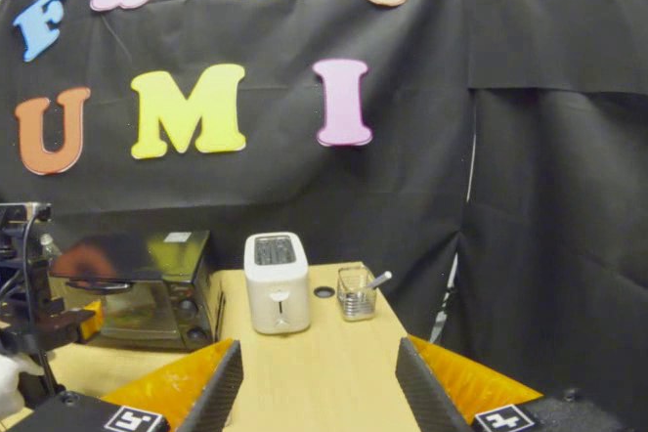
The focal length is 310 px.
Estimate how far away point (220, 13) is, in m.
0.729
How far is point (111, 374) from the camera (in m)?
0.450
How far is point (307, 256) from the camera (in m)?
1.009
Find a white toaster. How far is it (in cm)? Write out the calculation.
Location: (276, 263)
Edges: (247, 285), (307, 280)
Apparent size = √((307 - 247)² + (285 - 280)²) = 60 px
Physical size ≈ 11.6 cm
Depth = focal length · physical size / apparent size = 310 · 11.6 / 60 = 59.9 cm
